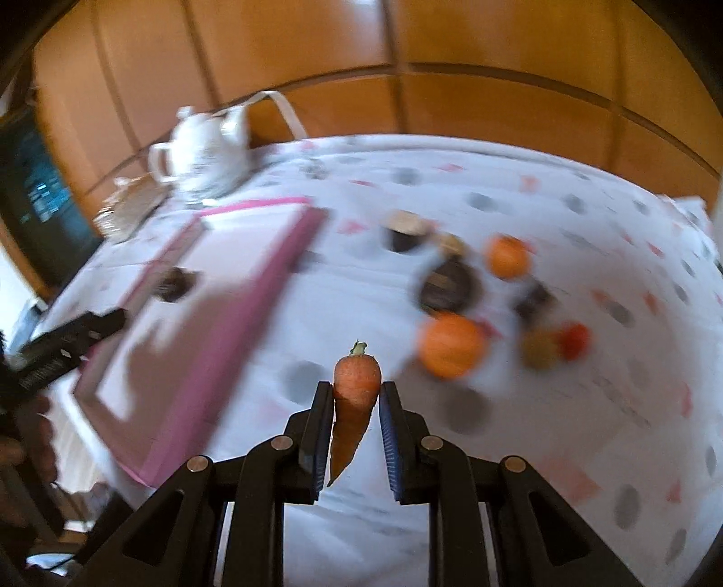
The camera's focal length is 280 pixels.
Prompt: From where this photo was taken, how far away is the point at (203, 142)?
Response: 35.2 cm

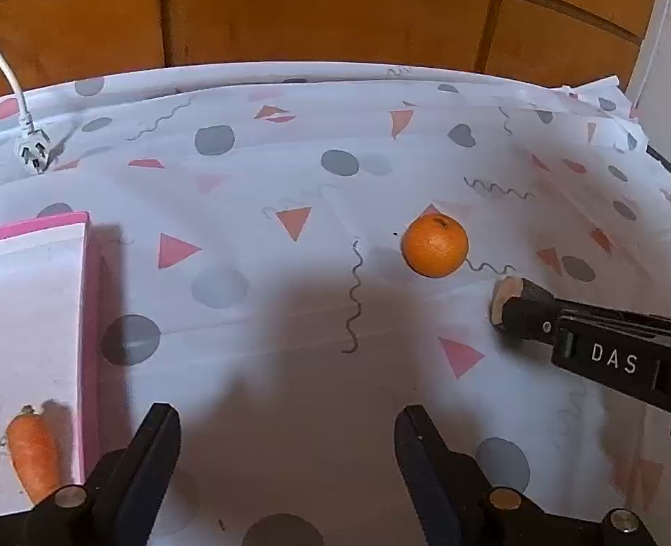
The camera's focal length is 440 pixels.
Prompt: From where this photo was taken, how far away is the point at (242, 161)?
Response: 31.9 cm

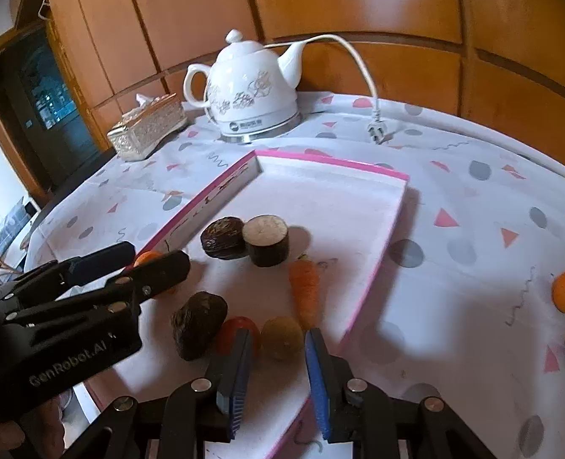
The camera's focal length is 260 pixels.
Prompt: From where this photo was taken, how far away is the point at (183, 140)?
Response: 50.9 cm

